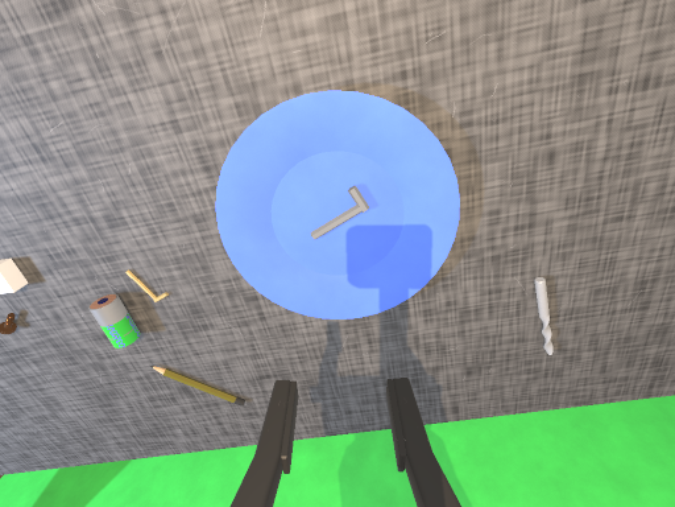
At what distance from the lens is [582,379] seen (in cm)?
39.0

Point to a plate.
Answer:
(310, 189)

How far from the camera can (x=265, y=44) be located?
235 mm

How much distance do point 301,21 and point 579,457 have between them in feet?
2.593

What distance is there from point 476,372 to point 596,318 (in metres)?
0.136

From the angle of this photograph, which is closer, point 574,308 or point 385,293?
point 385,293

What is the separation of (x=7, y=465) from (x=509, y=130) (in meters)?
0.772

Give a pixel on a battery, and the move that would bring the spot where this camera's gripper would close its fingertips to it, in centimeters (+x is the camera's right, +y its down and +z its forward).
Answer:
(115, 320), offset (-22.0, 1.4, 19.8)

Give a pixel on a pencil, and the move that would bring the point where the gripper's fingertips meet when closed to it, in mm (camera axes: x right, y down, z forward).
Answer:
(199, 386), offset (-164, 105, 264)

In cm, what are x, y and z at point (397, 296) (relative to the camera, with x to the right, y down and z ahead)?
(5.7, 4.1, 31.8)

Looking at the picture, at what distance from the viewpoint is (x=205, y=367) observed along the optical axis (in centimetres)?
38.7

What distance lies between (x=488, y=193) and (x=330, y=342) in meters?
0.219

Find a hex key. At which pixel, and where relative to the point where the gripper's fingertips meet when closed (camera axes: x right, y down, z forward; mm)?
[346,215], offset (6, -84, 156)

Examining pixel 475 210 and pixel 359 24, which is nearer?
pixel 359 24

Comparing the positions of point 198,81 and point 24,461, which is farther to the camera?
point 24,461

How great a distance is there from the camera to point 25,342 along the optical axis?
371 millimetres

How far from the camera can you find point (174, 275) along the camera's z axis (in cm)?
32.7

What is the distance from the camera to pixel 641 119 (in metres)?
0.256

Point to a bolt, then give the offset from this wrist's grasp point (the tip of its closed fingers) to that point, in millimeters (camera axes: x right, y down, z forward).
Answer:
(8, 325), offset (-345, 23, 219)

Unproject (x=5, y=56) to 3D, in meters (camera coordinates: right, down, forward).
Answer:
(-0.240, -0.142, 0.240)

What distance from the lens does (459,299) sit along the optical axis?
337 mm

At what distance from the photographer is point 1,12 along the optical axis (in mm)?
228
